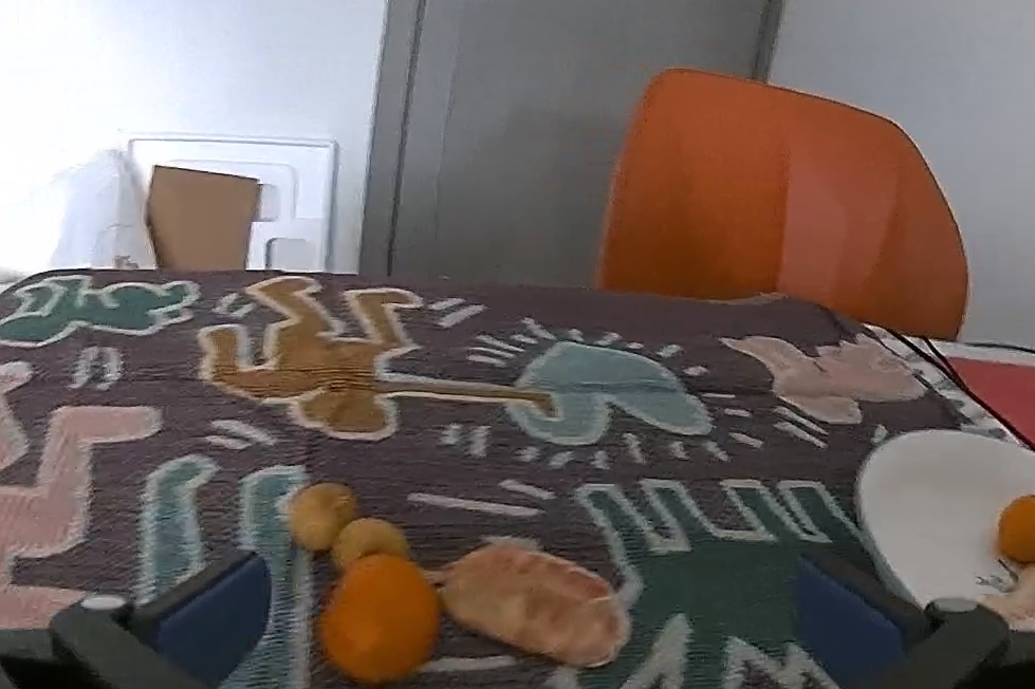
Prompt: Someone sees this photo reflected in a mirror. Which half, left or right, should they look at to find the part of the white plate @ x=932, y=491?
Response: left

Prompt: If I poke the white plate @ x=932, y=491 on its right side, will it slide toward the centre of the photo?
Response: yes

